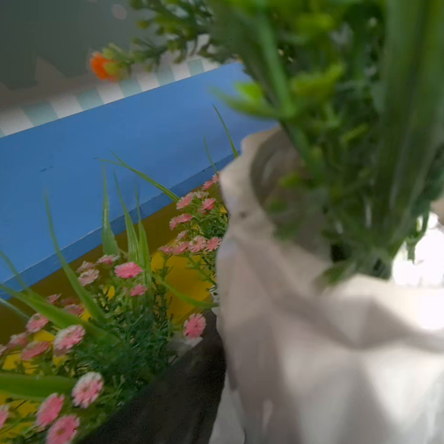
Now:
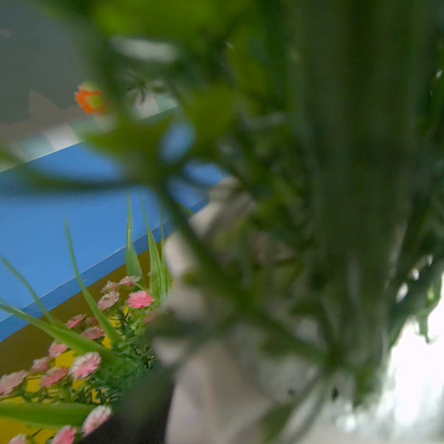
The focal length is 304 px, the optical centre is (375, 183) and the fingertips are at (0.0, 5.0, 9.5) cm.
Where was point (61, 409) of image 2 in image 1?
[45, 381]
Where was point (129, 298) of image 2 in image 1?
[115, 270]
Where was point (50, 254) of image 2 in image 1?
[31, 226]
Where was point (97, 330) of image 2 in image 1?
[75, 307]
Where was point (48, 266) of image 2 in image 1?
[28, 240]
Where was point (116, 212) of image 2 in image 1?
[90, 193]
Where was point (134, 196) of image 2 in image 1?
[110, 177]
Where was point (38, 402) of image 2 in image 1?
[20, 375]
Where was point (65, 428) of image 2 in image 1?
[53, 395]
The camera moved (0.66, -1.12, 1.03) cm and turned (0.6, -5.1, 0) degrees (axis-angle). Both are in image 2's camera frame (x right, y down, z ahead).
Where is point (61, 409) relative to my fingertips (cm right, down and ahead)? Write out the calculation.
Same point in image 1: (45, 381)
Lens distortion: small
Corrected for the turn = (45, 381) rotated by (-0.6, 5.1, 0) degrees = (97, 368)
Disparity in y = 368 − 409 = -41 px
Pixels from centre = 368 − 183 = 185 px
Depth = (focal length × move down − pixels from centre × move ahead) / disparity = (304 × (-1.12) − 185 × 1.03) / (-41) = (-340.48 − 190.55) / (-41) = -531.03 / (-41) = 13.0 cm
Right of the camera ≈ -13.5 cm
Down from the camera ≈ 9.1 cm
From the fingertips = (right, down, depth) − fingertips = (-13.5, 9.1, 13.0) − (0.0, 5.0, 9.5) = (-13.5, 4.1, 3.5) cm
Between the fingers? no
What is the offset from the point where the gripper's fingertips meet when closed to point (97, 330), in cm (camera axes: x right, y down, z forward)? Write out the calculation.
Same point in image 1: (75, 307)
Lens distortion: small
Corrected for the turn = (75, 307) rotated by (-0.6, 5.1, 0) degrees = (123, 301)
Disparity in y = 301 − 330 = -29 px
Pixels from centre = 301 − 183 = 118 px
Depth = (focal length × move down − pixels from centre × move ahead) / disparity = (304 × (-1.12) − 118 × 1.03) / (-29) = (-340.48 − 121.54) / (-29) = -462.02 / (-29) = 15.9 cm
Right of the camera ≈ -14.6 cm
Down from the camera ≈ 7.2 cm
From the fingertips = (right, down, depth) − fingertips = (-14.6, 7.2, 15.9) − (0.0, 5.0, 9.5) = (-14.6, 2.2, 6.4) cm
Between the fingers? no
